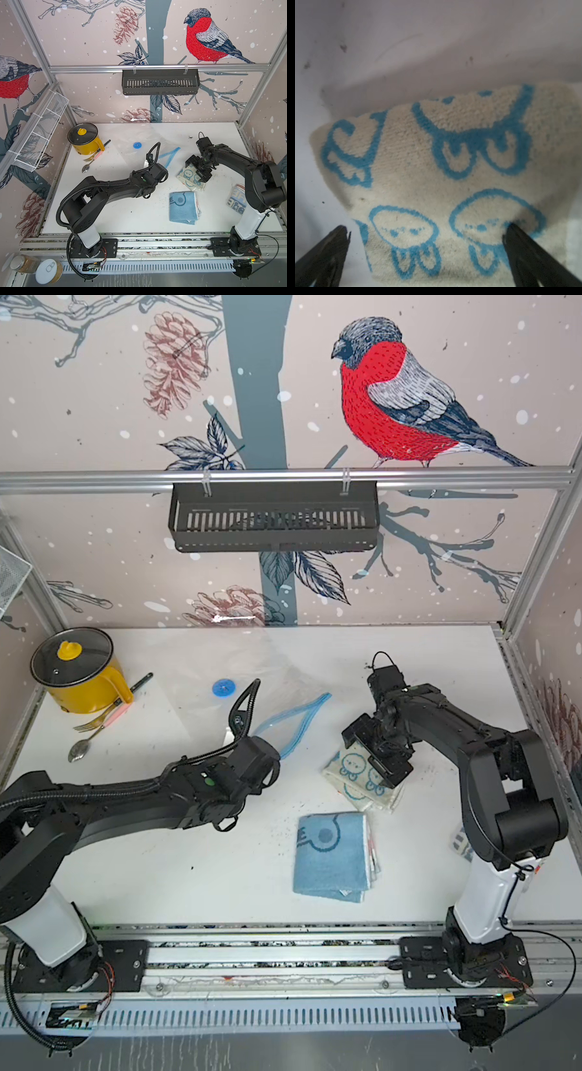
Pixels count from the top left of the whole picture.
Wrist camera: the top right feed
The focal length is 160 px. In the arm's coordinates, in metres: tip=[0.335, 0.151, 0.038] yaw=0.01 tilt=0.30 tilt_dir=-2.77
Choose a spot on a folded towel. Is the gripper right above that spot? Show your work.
Folded towel: at (446, 148)
Going straight down, the gripper lands at: (429, 225)
Offset right in the image ≈ 0.005 m
Offset up in the image ≈ 0.050 m
Image right, in the arm's axes = (cos(yaw), sin(yaw)) = (cos(0.01), sin(0.01)) = (1.000, 0.010)
Image up, in the arm's axes = (-sin(yaw), cos(yaw)) = (-0.010, 1.000)
Move = offset right × image right + offset up × image up = 0.005 × (1.000, 0.010) + 0.050 × (-0.010, 1.000) = (0.005, 0.050) m
New position = tip + move = (0.335, 0.151) + (0.005, 0.050) = (0.340, 0.201) m
Distance to move = √(0.005² + 0.050²) = 0.050 m
Lined up (within 0.02 m)? 0.050 ≥ 0.02, so no
